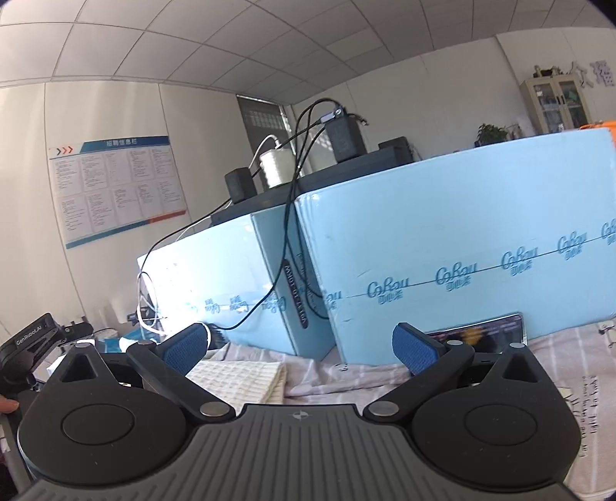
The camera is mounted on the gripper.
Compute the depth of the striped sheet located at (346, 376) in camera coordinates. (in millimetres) The depth is 372 mm.
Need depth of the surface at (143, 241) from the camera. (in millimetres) 2030 mm or so.
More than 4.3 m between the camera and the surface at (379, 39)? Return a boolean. False
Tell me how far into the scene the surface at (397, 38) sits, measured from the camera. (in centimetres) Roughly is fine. I'd say 249 cm.
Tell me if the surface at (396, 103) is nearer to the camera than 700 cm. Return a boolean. True
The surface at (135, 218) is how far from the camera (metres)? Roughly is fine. Its depth is about 1.99 m.
